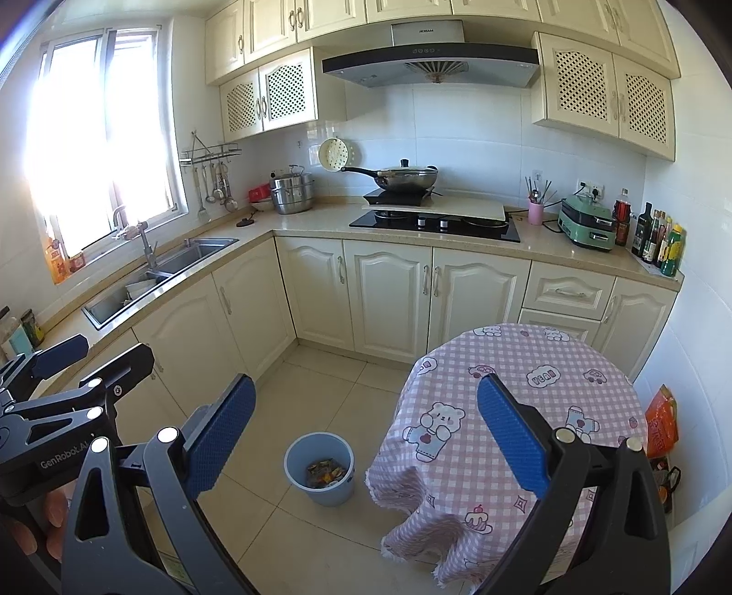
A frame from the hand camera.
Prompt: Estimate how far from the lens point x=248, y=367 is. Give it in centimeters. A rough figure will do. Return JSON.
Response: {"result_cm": 135}

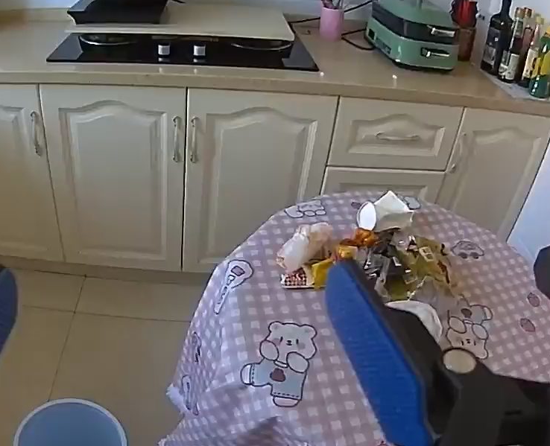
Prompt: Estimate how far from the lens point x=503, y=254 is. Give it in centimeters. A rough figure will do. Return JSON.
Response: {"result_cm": 80}

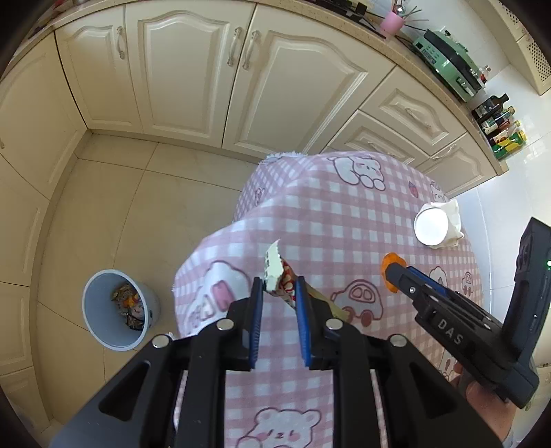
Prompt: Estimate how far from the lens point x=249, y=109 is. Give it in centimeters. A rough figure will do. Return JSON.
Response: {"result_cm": 66}

